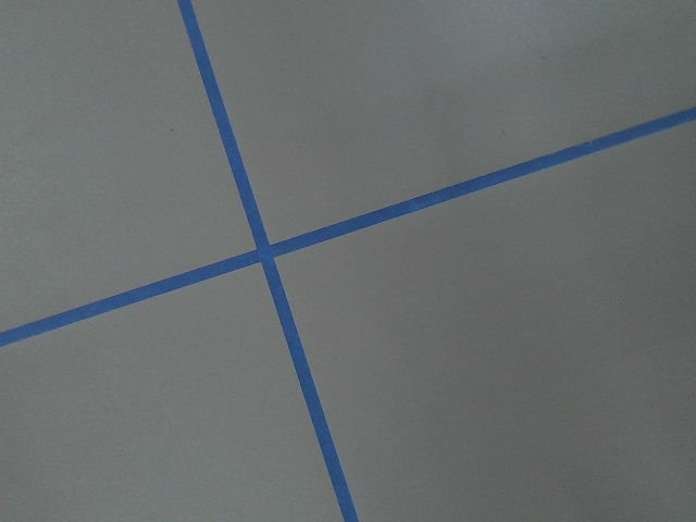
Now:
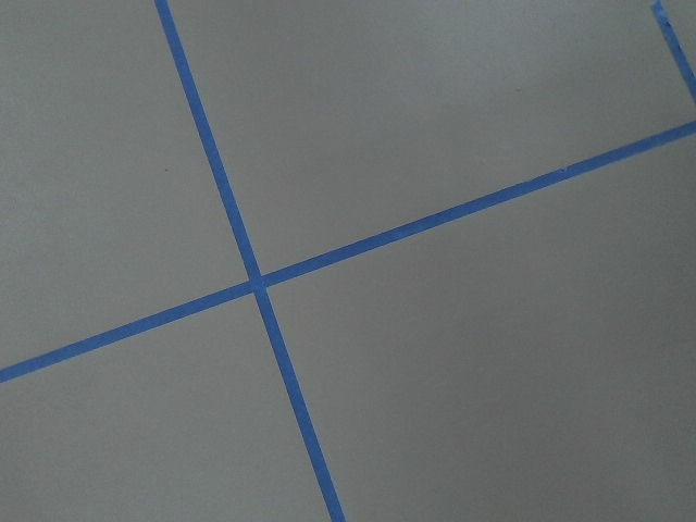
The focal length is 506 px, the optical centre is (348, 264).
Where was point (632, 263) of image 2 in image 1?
[657, 243]
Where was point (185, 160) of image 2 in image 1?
[192, 122]
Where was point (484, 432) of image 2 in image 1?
[497, 413]
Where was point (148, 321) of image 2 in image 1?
[151, 289]
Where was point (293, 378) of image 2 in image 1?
[300, 352]
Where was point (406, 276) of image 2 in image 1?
[420, 250]
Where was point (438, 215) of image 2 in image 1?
[456, 187]
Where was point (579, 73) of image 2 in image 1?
[608, 42]
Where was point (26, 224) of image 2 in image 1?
[26, 185]
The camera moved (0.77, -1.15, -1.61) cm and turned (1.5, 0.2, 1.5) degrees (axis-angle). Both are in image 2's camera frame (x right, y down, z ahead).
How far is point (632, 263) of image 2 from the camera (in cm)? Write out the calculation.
In image 1: (657, 243)
Lens distortion: small
Corrected for the turn = (657, 243) rotated by (-1.5, -0.2, -1.5) degrees = (654, 248)
Disparity in x = 654 - 632 = 22 px
Pixels from centre = 654 - 348 = 306 px
Depth = (focal length × move right - pixels from centre × move ahead) / disparity = (506 × 0.77 - 306 × (-1.61)) / 22 = (389.62 - (-492.66)) / 22 = 882.28 / 22 = 40.1 cm
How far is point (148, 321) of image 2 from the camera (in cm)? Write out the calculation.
In image 1: (151, 289)
Lens distortion: small
Corrected for the turn = (151, 289) rotated by (-1.5, -0.2, -1.5) degrees = (150, 308)
Disparity in y = 308 - 321 = -13 px
Pixels from centre = 308 - 264 = 44 px
Depth = (focal length × move down - pixels from centre × move ahead) / disparity = (506 × (-1.15) - 44 × (-1.61)) / (-13) = (-581.9 - (-70.84)) / (-13) = -511.06 / (-13) = 39.3 cm
